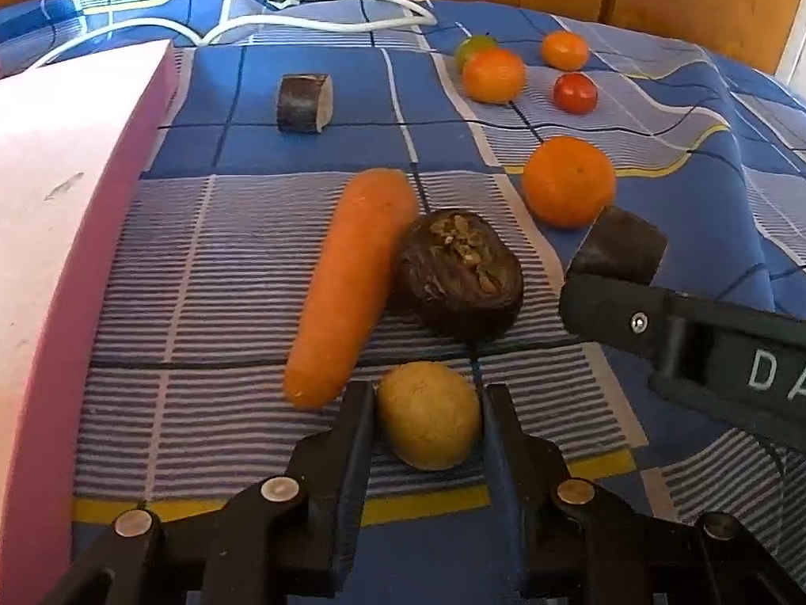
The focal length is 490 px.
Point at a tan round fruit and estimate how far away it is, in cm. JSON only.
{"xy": [426, 405], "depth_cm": 11.0}
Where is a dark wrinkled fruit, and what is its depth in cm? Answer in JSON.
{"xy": [461, 280], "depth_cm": 13.6}
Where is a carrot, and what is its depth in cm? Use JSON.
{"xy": [347, 294], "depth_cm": 13.3}
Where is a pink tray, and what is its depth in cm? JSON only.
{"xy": [39, 180], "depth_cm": 18.0}
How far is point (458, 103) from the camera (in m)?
0.283
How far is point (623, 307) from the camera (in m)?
0.116
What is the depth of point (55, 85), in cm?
22.5
